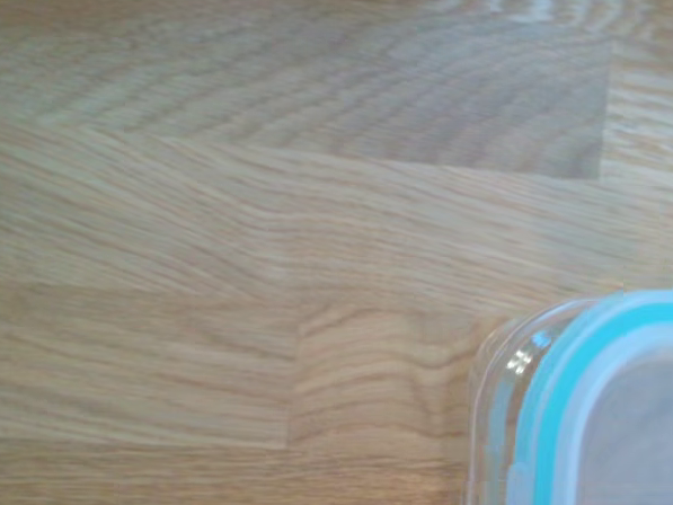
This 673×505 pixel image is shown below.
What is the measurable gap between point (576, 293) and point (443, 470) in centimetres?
7.8

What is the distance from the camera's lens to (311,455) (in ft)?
0.754

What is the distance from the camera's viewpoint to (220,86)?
0.730ft

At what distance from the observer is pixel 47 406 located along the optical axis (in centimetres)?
22.0

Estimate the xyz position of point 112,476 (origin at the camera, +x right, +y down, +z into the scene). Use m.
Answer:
(-0.073, 0.073, 0.223)

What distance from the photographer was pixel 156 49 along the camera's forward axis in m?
0.220

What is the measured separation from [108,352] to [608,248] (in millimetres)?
174

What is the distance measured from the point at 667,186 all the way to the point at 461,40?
91mm

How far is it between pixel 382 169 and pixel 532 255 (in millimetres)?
61

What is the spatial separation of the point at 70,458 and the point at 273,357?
0.072m

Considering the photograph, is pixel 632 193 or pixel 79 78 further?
pixel 632 193

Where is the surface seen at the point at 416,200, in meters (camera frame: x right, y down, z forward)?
(0.027, -0.018, 0.231)

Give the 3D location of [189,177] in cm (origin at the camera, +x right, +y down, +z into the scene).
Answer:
(-4.8, -2.5, 22.2)

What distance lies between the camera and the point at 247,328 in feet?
0.741

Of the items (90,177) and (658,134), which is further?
(658,134)

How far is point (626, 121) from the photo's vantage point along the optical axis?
23.9 centimetres

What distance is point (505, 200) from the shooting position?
23.5 centimetres

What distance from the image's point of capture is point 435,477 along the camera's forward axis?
23.5cm

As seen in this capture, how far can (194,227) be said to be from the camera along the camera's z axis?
0.223m

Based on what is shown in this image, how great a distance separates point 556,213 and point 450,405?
0.077 metres

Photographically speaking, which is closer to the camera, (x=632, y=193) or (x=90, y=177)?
(x=90, y=177)
